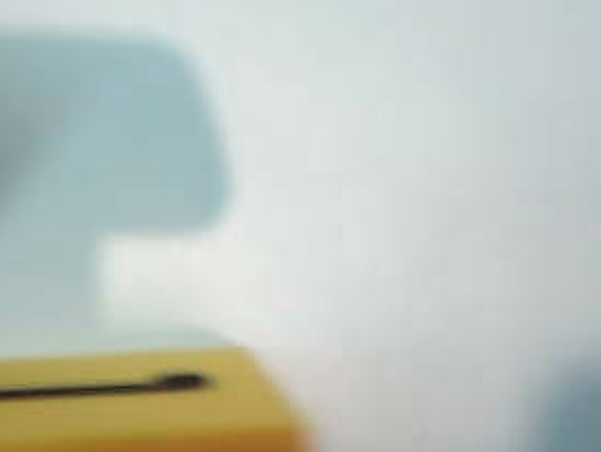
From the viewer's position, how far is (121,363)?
0.118 meters

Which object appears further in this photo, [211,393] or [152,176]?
[152,176]

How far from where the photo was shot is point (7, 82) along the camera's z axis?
127 millimetres

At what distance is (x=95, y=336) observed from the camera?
0.129 m

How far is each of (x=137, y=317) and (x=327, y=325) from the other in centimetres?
2.6

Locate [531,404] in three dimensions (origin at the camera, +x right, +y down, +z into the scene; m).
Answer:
(0.031, 0.024, 0.139)

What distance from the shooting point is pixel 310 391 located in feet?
0.440

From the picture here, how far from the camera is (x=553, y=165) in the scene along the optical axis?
0.139 m

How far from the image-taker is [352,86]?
134mm

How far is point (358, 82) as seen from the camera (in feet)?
0.441

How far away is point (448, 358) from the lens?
0.137 metres

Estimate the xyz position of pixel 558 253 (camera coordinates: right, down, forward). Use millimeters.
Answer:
(35, 4, 139)

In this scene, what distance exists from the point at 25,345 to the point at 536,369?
6.9cm

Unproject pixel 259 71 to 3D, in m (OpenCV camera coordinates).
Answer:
(-0.005, -0.021, 0.132)

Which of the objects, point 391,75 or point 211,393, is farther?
point 391,75

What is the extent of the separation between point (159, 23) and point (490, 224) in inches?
2.05

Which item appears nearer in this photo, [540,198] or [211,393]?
[211,393]

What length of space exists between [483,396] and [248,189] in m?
0.043

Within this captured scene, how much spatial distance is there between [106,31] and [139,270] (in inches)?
1.25

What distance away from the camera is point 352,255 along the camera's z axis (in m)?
0.135
